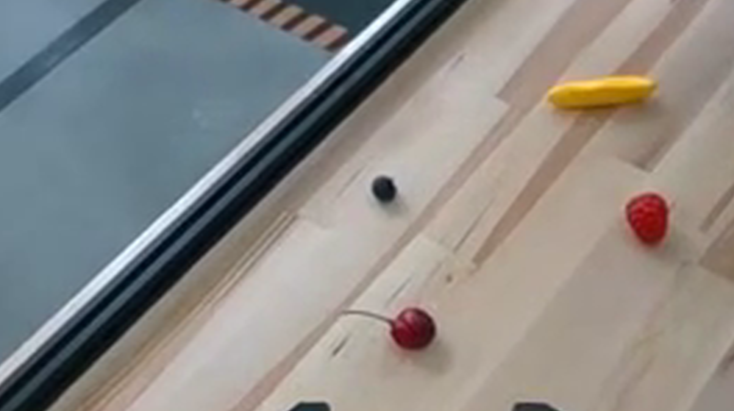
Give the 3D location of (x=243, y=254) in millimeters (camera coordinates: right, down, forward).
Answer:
(-73, 29, 531)

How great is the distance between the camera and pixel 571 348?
18.44 inches

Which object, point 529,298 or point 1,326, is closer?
point 529,298

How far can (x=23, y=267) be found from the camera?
165.3 cm

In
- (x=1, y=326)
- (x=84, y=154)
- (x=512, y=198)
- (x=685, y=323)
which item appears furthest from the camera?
(x=84, y=154)

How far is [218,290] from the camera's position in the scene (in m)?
0.516

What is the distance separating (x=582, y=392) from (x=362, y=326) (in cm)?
12.1

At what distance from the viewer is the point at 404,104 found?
596mm

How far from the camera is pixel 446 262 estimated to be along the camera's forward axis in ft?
1.679

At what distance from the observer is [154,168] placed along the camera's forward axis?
1776 mm

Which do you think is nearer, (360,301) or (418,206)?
(360,301)

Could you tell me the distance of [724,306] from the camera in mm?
474

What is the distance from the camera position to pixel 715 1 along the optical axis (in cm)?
63.0

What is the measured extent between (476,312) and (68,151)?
1517 millimetres

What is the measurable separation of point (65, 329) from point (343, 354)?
0.156 meters

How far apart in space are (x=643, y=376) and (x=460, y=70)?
24.9 cm

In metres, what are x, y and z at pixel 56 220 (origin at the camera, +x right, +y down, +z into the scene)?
(-0.593, 0.031, 1.719)
